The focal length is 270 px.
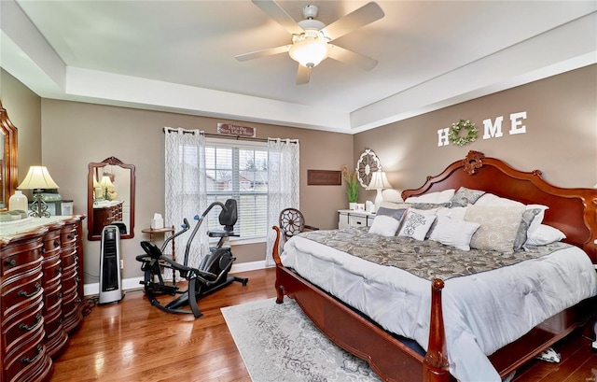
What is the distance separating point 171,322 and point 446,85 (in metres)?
4.17

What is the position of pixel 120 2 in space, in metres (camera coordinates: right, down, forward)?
(-1.37, -1.45, 2.06)

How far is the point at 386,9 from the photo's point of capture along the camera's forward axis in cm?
214

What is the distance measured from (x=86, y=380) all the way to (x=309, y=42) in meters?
2.97

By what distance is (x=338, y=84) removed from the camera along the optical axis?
3699 millimetres

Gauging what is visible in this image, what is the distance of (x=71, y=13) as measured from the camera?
2199 millimetres

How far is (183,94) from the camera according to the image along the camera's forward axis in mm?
3744

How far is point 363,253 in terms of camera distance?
2191 millimetres

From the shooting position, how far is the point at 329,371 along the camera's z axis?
76.8 inches

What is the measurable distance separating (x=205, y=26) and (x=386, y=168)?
11.3 feet

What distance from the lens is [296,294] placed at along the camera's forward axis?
2.75m

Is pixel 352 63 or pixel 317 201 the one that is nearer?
pixel 352 63

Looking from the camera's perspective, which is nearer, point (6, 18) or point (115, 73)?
point (6, 18)

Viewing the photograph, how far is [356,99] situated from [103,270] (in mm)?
4212

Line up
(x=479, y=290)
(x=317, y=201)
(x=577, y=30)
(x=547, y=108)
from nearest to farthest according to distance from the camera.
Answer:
(x=479, y=290) → (x=577, y=30) → (x=547, y=108) → (x=317, y=201)

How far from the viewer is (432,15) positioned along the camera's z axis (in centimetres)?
222

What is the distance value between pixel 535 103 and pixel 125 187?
5.01 meters

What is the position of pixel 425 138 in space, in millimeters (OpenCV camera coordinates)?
(1895, -778, 3986)

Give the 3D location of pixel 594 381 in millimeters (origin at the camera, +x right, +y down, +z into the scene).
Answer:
(2027, 1302, 1833)

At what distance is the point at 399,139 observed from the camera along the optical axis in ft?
14.5

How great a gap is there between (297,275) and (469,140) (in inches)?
108

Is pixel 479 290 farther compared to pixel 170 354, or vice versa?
pixel 170 354

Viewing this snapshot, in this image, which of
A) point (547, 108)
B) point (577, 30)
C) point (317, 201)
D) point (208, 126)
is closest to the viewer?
point (577, 30)
